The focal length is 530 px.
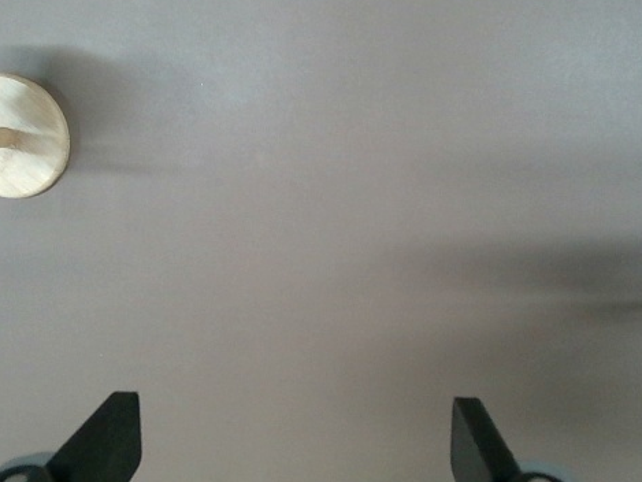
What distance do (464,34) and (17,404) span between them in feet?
2.185

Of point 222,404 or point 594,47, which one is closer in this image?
point 594,47

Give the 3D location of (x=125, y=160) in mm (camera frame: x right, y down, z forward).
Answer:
(-210, -86, 570)

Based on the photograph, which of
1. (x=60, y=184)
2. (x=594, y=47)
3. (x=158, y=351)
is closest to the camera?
(x=594, y=47)

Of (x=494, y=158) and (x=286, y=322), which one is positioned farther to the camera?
(x=286, y=322)

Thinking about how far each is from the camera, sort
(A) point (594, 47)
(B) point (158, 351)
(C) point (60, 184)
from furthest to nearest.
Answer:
(B) point (158, 351) → (C) point (60, 184) → (A) point (594, 47)

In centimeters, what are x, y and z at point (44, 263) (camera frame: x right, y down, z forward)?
(-31.3, 2.5, 60.4)

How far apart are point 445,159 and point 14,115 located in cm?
45.2

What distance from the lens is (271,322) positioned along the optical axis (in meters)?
0.607

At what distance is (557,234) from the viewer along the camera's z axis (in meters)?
0.565

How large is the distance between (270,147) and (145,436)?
38.4cm

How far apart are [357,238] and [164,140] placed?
0.759 ft

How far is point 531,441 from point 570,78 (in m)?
0.414

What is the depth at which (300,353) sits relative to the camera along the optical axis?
61.5 cm

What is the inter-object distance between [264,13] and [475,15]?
21.0 cm

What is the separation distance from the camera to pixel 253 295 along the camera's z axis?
600 millimetres

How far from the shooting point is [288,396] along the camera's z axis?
629mm

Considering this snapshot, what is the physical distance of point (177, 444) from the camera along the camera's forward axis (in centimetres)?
65.3

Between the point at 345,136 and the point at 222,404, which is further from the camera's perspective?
the point at 222,404

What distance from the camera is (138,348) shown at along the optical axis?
62.4 centimetres

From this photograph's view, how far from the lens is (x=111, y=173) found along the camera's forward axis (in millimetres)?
574

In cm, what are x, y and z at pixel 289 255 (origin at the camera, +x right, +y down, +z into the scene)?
(-3.5, 1.5, 58.6)

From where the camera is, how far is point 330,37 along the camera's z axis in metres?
0.528
